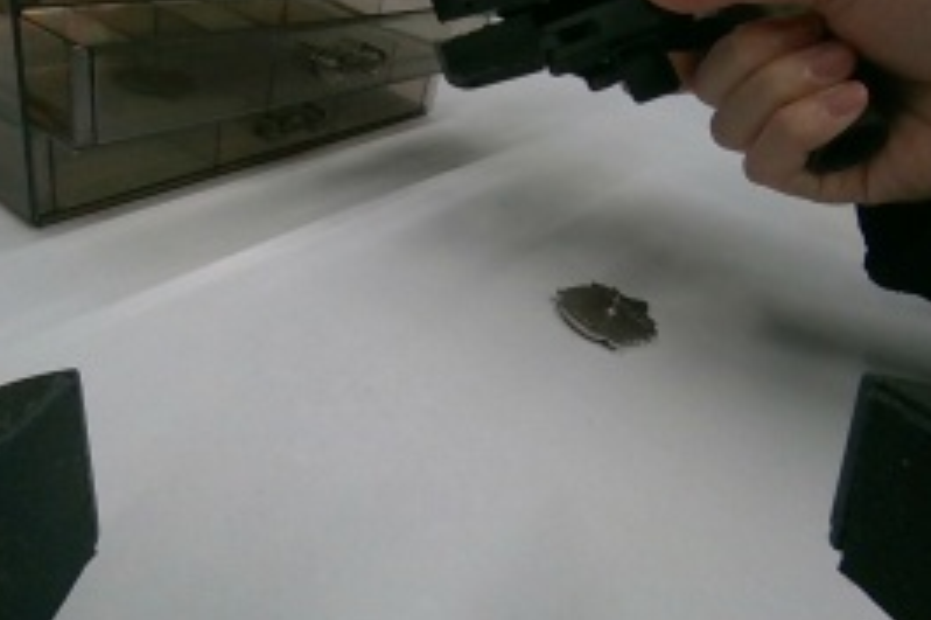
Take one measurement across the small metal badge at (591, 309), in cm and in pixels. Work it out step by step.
Real size ≈ 3.8 cm
Endpoints: (557, 295), (653, 336)
Size in the image = √((653 - 557)² + (336 - 295)²) = 104 px
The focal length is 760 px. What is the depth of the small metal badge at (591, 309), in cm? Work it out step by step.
Distance from the camera = focal length × real size / size in the image = 760 × 3.8 / 104 = 27.8 cm
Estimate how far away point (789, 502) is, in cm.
22.1
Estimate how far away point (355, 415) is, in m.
0.216
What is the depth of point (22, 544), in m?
0.073
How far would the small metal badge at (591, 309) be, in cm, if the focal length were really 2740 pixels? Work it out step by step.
Distance from the camera = focal length × real size / size in the image = 2740 × 3.8 / 104 = 100.1 cm
